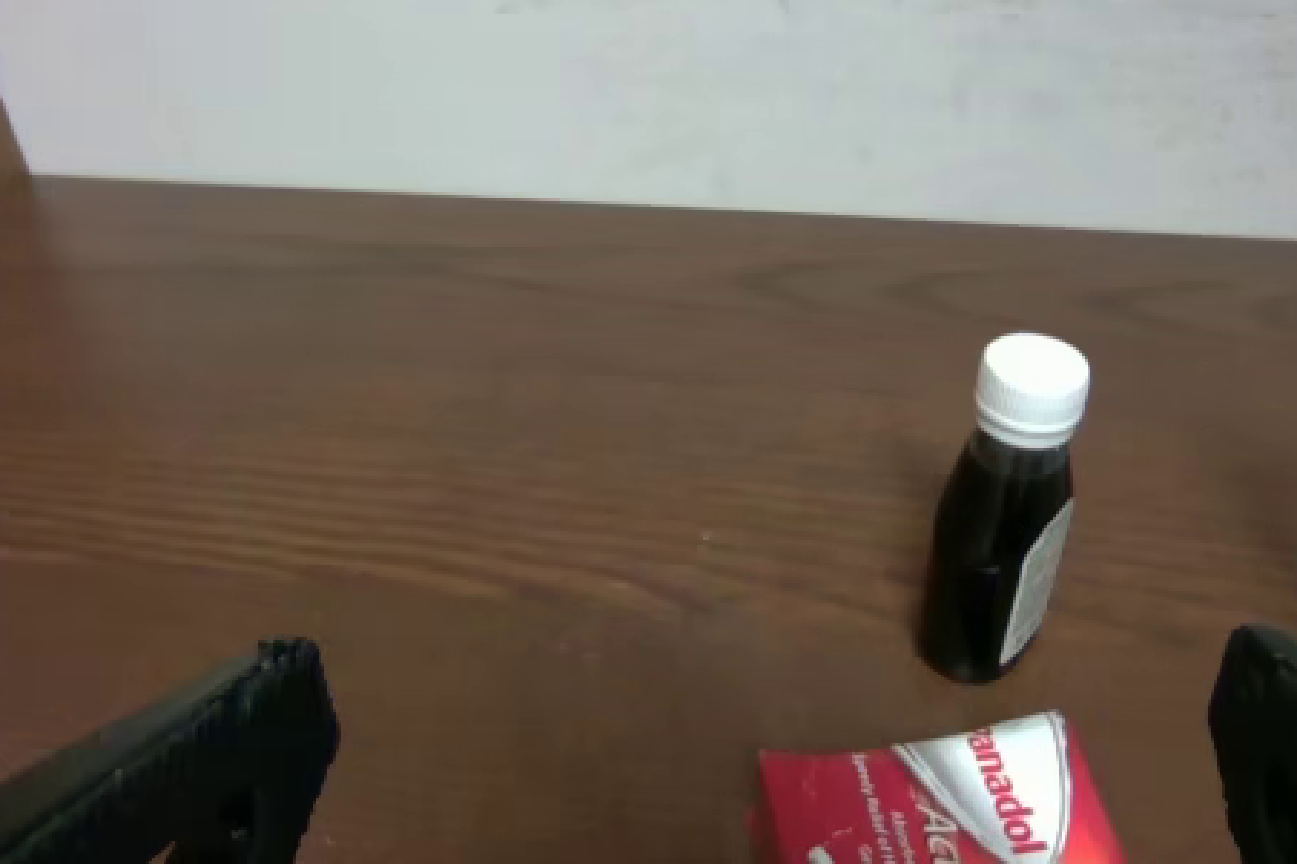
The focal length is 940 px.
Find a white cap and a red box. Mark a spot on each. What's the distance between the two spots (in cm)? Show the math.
White cap: at (1034, 388), depth: about 25.3 cm
Red box: at (939, 802), depth: about 22.8 cm
Difference in the image plane: about 10.5 cm
Depth difference = 25.3 - 22.8 = 2.5 cm
Total distance = sqrt(difference in the image plane^2 + depth difference^2) = sqrt(10.5^2 + 2.5^2) = 10.8 cm
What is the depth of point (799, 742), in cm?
28.2
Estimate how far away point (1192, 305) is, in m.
0.520
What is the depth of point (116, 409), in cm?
42.1
